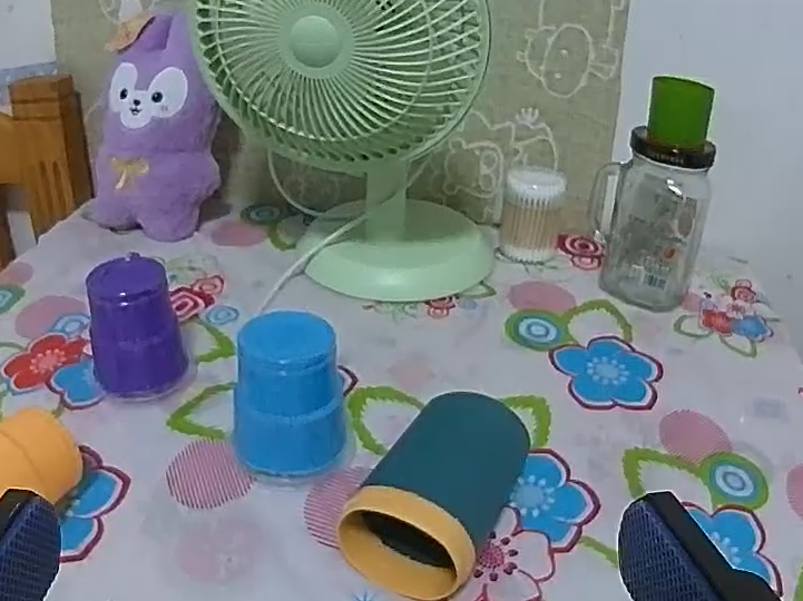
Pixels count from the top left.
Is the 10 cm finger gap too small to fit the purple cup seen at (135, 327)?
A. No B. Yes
A. No
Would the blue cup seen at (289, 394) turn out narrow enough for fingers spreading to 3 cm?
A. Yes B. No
B. No
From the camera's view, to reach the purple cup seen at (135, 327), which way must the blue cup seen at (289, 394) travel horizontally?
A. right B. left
B. left
